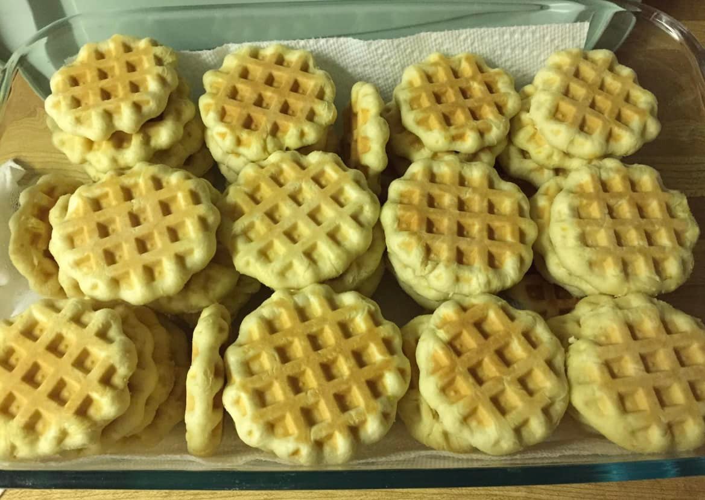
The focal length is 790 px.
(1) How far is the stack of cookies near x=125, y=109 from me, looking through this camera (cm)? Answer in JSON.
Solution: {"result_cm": 35.7}
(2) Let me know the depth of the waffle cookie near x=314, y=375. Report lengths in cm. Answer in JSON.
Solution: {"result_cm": 31.9}
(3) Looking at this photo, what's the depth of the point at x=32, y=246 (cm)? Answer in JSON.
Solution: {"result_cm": 36.0}
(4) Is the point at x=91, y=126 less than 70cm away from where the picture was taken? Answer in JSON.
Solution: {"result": true}
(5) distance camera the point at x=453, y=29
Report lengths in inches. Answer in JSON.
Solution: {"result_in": 16.3}
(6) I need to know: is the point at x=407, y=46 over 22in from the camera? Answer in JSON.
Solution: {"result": false}
